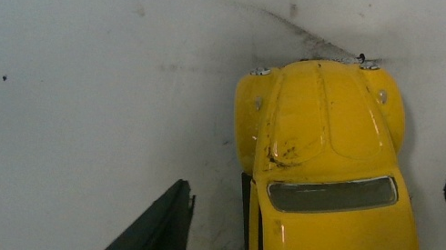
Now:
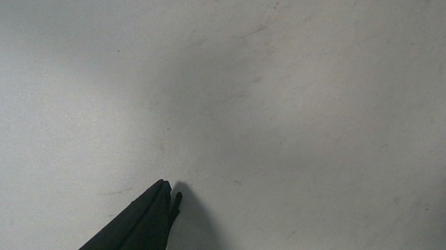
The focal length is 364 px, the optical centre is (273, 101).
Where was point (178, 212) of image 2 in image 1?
moved
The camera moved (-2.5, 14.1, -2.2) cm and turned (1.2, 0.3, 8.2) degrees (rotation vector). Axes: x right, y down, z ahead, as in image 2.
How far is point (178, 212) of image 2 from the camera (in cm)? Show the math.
In image 1: it moved, so can't triangulate
Depth ≈ 9.9 cm
